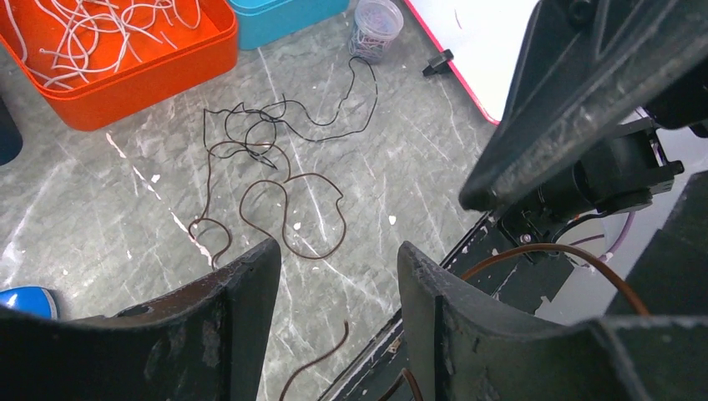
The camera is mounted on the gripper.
Prompt: Of the two, the spot at pixel (599,259) and the spot at pixel (74,154), which one is farther back? Reply in plain English.
Response: Of the spot at pixel (599,259) and the spot at pixel (74,154), the more remote from the camera is the spot at pixel (599,259).

Prompt: the depth at the spot at pixel (527,94)? Give it in cm. Roughly is fine. Reply in plain English.
Response: From where the picture was taken, the spot at pixel (527,94) is about 9 centimeters away.

Prompt: How far away does the spot at pixel (103,188) sit from the point where this was shot? Give it in cm. Roughly is fine. Reply in plain English.
Response: The distance between the lens and the spot at pixel (103,188) is 33 centimeters.

Prompt: Could you estimate how far the spot at pixel (403,217) is from the camera? Give it in cm. Roughly is fine. Reply in plain English.
Response: The spot at pixel (403,217) lies at roughly 41 centimeters from the camera.

